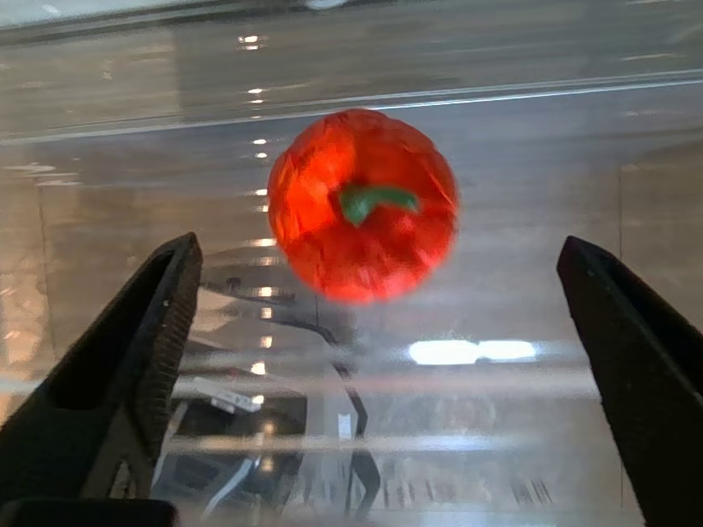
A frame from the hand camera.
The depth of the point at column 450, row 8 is 31 cm.
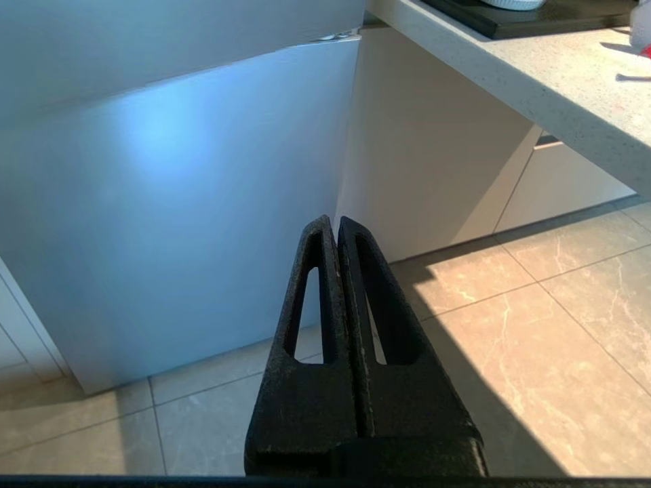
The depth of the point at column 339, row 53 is 69 cm.
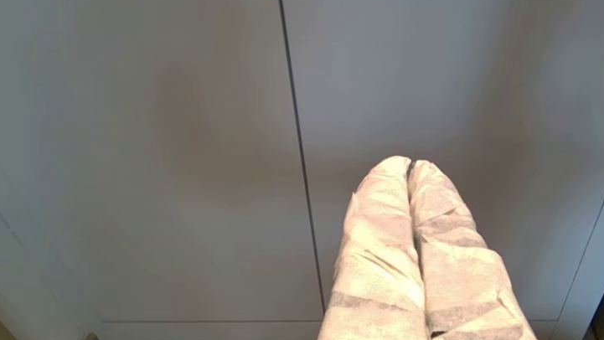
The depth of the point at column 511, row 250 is 89 cm.
